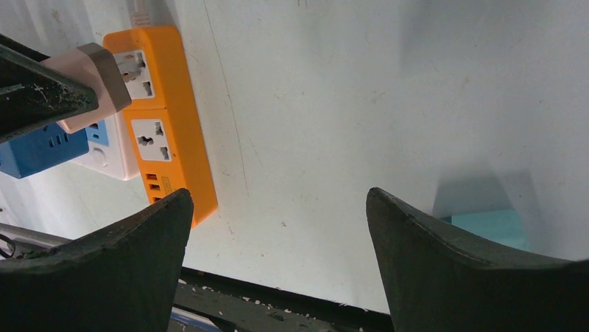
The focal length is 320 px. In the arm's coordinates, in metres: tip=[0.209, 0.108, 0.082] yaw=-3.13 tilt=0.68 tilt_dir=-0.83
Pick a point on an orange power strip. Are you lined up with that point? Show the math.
Orange power strip: pixel (160, 114)
Where the gripper would land if lowered vertically: (333, 142)
Offset right in the image ~ -0.120 m
Offset up in the image ~ 0.013 m
Image right, in the arm's axes = (cos(yaw), sin(yaw)) = (cos(-3.13), sin(-3.13)) = (-1.000, -0.012)
Image up, in the arm's axes = (-sin(yaw), cos(yaw)) = (0.012, -1.000)
Move = offset right * image right + offset up * image up = -0.120 * (-1.000, -0.012) + 0.013 * (0.012, -1.000) = (0.120, -0.012) m
New position = tip + move = (0.209, 0.108) + (0.120, -0.012) = (0.329, 0.096) m
Distance to move = sqrt(0.120**2 + (-0.012)**2) = 0.121 m
Lined up (within 0.02 m)? 0.121 >= 0.02, so no
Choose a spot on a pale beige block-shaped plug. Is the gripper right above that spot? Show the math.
Pale beige block-shaped plug: pixel (87, 64)
Where the gripper would land if lowered vertically: (333, 142)
Offset right in the image ~ -0.128 m
Offset up in the image ~ 0.053 m
Image right, in the arm's axes = (cos(yaw), sin(yaw)) = (cos(-3.13), sin(-3.13)) = (-1.000, -0.012)
Image up, in the arm's axes = (-sin(yaw), cos(yaw)) = (0.012, -1.000)
Move = offset right * image right + offset up * image up = -0.128 * (-1.000, -0.012) + 0.053 * (0.012, -1.000) = (0.129, -0.051) m
New position = tip + move = (0.209, 0.108) + (0.129, -0.051) = (0.338, 0.057) m
Distance to move = sqrt(0.129**2 + (-0.051)**2) = 0.139 m
Lined up (within 0.02 m)? 0.139 >= 0.02, so no
